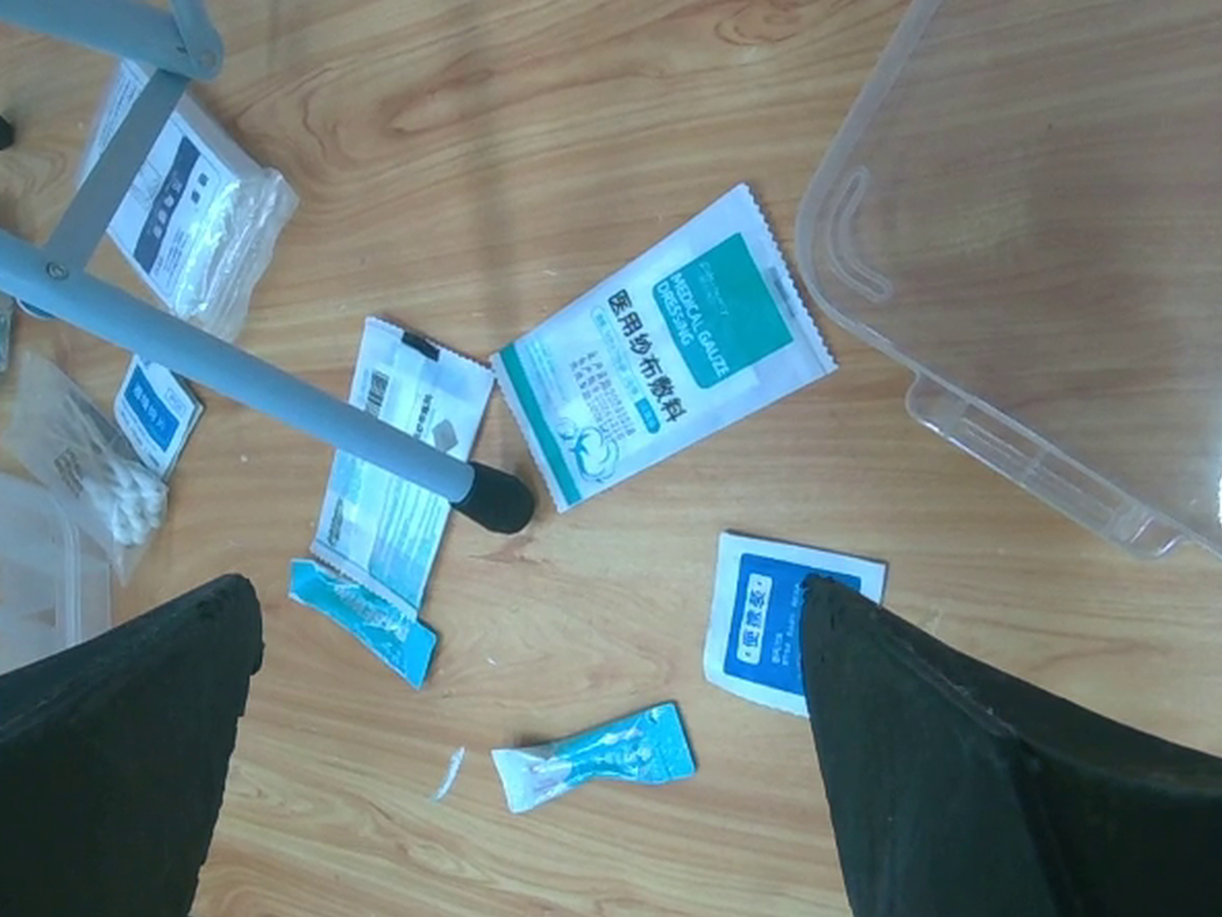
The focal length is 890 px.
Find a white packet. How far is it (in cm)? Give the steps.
Location: (688, 341)
Edges: (517, 419), (789, 276)
Size in pixels = √((789 − 517)² + (419 − 276)²) = 307 px
True size ≈ 10.1 cm
Distance from the camera = focal length × true size ÷ size in pixels = 890 × 10.1 ÷ 307 = 29.3 cm
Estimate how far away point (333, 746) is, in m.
0.378
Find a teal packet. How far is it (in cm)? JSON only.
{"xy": [638, 748], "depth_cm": 29.4}
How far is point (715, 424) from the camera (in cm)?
26.8
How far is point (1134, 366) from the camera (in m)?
0.211
